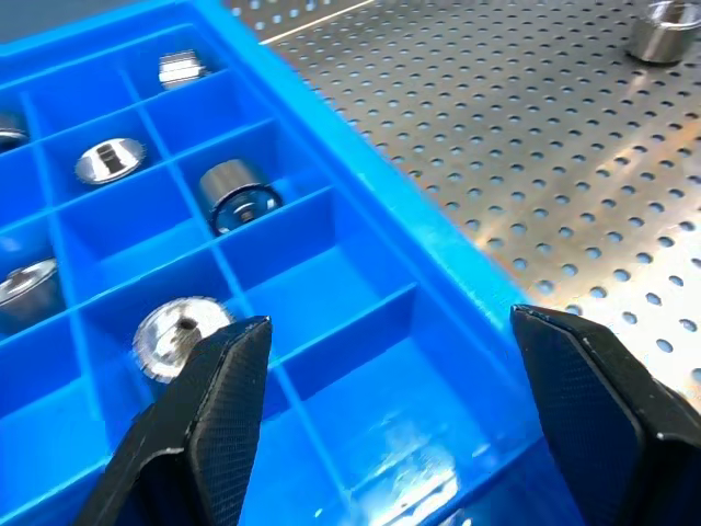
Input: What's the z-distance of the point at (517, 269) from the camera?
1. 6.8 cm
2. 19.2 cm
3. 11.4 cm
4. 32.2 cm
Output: 2. 19.2 cm
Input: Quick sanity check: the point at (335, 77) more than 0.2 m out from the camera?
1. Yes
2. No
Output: 1. Yes
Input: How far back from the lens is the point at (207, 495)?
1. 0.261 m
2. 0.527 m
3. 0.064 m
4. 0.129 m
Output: 3. 0.064 m
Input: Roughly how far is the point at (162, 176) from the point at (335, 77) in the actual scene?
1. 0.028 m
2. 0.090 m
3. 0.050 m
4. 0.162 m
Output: 4. 0.162 m
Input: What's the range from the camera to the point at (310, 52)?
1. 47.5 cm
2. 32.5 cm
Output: 2. 32.5 cm
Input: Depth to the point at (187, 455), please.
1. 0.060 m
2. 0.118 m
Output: 1. 0.060 m
